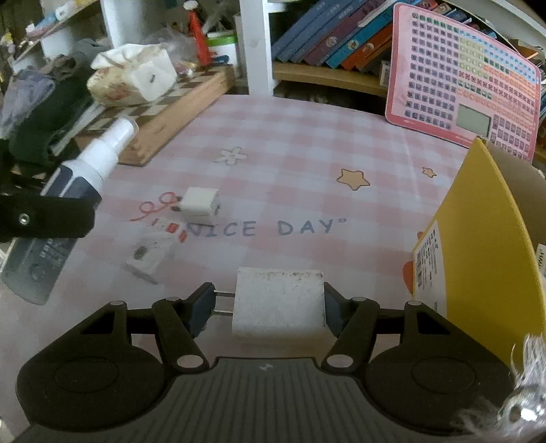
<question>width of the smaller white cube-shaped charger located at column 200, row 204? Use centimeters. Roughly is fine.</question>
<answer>3 cm.</answer>
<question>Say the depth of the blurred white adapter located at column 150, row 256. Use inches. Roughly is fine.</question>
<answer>7 in.</answer>
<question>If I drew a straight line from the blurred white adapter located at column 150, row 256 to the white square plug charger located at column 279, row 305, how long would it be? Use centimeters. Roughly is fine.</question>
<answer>12 cm.</answer>
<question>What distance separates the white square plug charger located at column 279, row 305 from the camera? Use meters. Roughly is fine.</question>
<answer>0.12 m.</answer>
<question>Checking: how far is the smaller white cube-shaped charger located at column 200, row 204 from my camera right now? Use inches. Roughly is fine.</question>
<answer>8 in.</answer>
